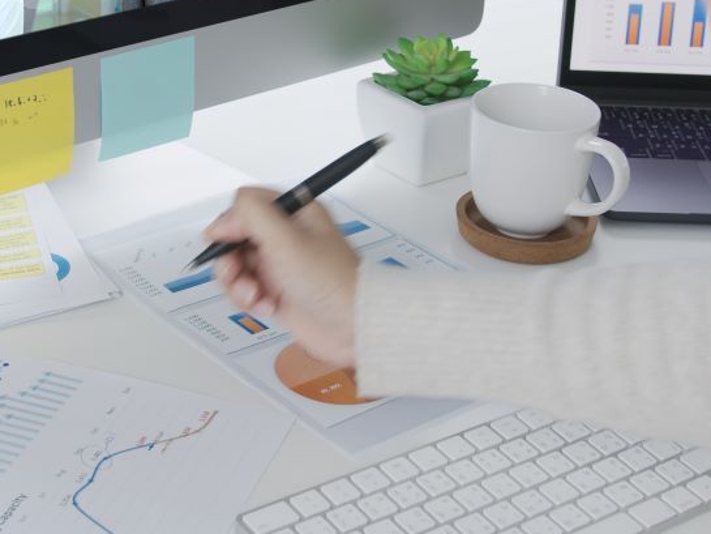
Q: What's the minimum gripper opening that fits around the black pen at (304,192) in centimeters? Round it.
A: Around 1 centimetre
Q: Who is nearer to the camera, the laptop keyboard at (705,139) or the line graph printout at (12,524)?
A: The line graph printout
Q: When you look at this photo, can you tell me which of the two, the black pen at (304,192) or the white wireless keyboard at (482,521), is positioned farther away from the camera that took it?
A: The black pen
